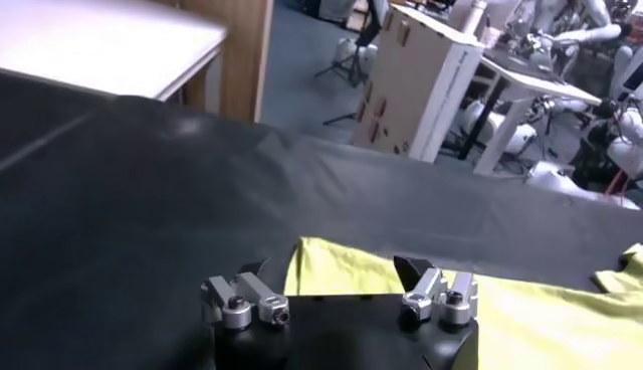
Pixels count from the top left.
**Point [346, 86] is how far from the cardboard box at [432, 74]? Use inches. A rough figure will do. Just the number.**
89

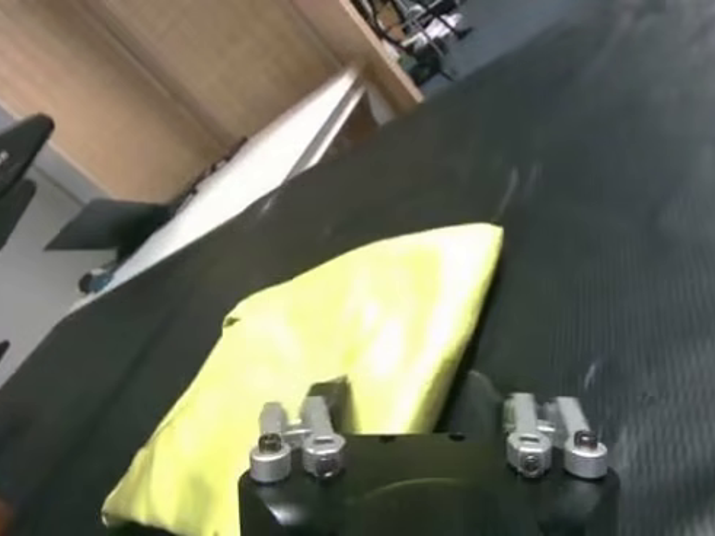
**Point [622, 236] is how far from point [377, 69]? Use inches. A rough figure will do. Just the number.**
45

